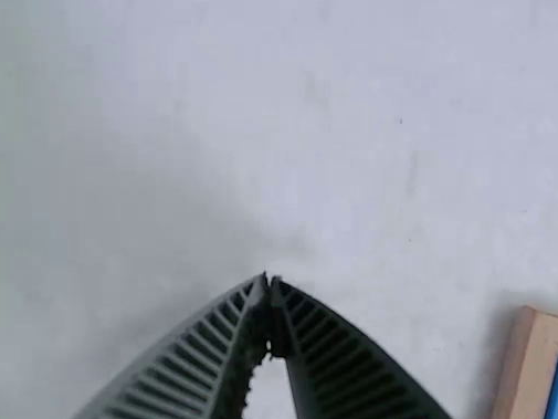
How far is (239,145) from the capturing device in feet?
0.45

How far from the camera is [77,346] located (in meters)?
0.14

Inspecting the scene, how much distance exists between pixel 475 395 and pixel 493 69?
0.09 m

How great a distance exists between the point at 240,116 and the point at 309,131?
1.9cm

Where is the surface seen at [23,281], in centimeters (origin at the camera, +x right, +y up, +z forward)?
(-6.9, -1.9, 13.8)

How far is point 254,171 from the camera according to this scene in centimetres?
13.8

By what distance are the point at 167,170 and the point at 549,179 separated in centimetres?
10.6

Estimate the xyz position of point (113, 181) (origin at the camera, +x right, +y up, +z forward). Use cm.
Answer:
(-4.5, 0.8, 13.7)

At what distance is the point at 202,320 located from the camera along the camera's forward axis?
0.11m

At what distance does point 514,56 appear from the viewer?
13.8 centimetres

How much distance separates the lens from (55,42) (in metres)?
0.13

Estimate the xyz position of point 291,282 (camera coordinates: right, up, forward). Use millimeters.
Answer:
(3, -20, 139)

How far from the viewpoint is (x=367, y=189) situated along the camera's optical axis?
0.456 feet

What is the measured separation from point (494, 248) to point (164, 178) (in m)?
0.09

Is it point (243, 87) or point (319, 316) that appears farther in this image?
point (243, 87)

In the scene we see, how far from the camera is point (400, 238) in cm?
13.9

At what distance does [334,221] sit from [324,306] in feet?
0.10

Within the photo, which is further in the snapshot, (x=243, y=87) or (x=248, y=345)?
(x=243, y=87)

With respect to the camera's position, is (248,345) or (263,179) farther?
(263,179)

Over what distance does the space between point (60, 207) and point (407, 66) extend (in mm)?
102

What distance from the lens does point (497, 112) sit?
0.454 ft
